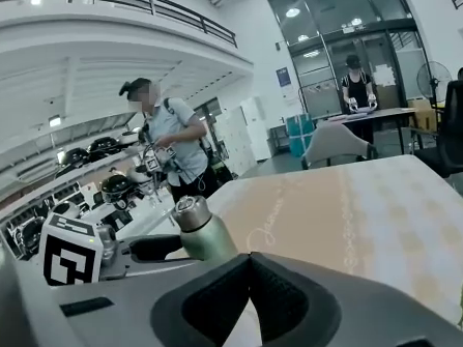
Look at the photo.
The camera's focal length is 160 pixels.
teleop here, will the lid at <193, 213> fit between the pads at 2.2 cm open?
no
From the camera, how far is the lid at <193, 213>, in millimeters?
Around 198 mm.
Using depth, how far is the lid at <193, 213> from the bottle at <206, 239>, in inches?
I get 1.6 in.
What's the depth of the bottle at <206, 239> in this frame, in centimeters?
The bottle at <206, 239> sits about 20.5 cm away.
